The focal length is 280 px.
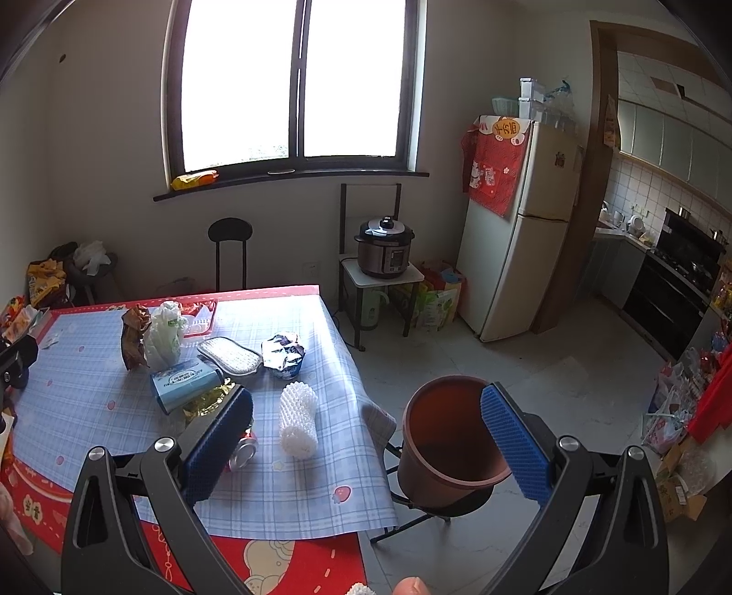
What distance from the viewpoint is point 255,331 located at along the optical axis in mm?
633

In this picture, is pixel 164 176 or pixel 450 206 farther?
pixel 450 206

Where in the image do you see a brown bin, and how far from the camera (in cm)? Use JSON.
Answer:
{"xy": [451, 441], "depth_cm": 62.6}

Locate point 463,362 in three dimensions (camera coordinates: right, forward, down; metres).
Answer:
(0.584, 1.573, 0.344)

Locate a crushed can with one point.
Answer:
(242, 452)

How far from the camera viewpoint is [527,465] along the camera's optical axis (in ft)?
0.228

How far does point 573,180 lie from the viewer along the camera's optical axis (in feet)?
3.788

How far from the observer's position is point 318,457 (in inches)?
15.07

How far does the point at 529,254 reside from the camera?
1.367 meters

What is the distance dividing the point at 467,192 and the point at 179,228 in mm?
1731

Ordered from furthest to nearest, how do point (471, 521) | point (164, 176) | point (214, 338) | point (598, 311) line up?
point (598, 311)
point (164, 176)
point (471, 521)
point (214, 338)

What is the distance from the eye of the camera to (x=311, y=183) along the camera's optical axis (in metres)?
1.409

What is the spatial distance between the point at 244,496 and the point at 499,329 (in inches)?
66.99

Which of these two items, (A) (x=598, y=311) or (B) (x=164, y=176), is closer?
(B) (x=164, y=176)

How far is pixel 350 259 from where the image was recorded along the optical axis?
1.619 metres

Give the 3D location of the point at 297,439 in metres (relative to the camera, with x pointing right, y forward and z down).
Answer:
(-0.093, 0.355, 0.189)

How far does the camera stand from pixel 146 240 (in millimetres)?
1197

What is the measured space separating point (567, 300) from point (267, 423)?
2145 mm
